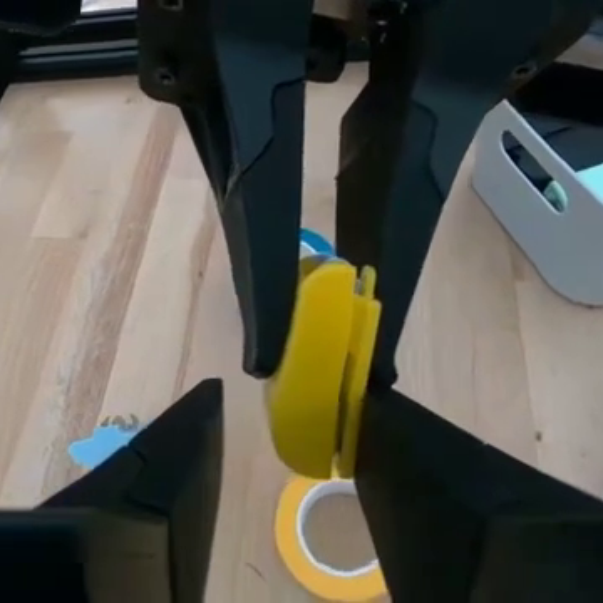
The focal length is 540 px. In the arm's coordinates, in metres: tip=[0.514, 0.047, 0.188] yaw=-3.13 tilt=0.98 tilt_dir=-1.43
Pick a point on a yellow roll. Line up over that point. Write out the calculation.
Yellow roll: pixel (329, 536)
Spot straight below the gripper: (283, 396)
Gap right in the image ~ 0.002 m
Gap up in the image ~ 0.010 m (measured parallel to the ground, though from here the point appears below the landing spot)
Image right, in the arm's axes = (cos(yaw), sin(yaw)) = (cos(-3.13), sin(-3.13)) = (-1.000, -0.012)
Image up, in the arm's axes = (-sin(yaw), cos(yaw)) = (0.012, -1.000)
Move = gap right * image right + gap up * image up = 0.002 * (-1.000, -0.012) + 0.010 * (0.012, -1.000) = (-0.002, -0.010) m
Goal = tip + move = (0.514, 0.047) + (-0.002, -0.010) = (0.512, 0.037) m
Distance to move = sqrt((-0.002)**2 + (-0.010)**2) = 0.010 m
Lined up before the move (within 0.02 m)? 0.010 < 0.02, so yes
